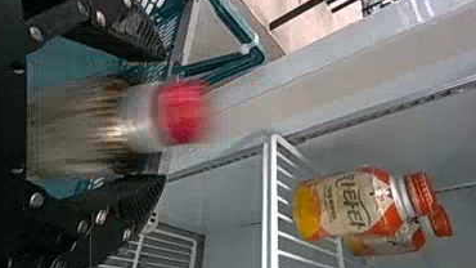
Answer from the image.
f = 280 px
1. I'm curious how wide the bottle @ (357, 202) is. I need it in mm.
59 mm, roughly.
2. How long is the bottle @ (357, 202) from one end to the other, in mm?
129 mm.
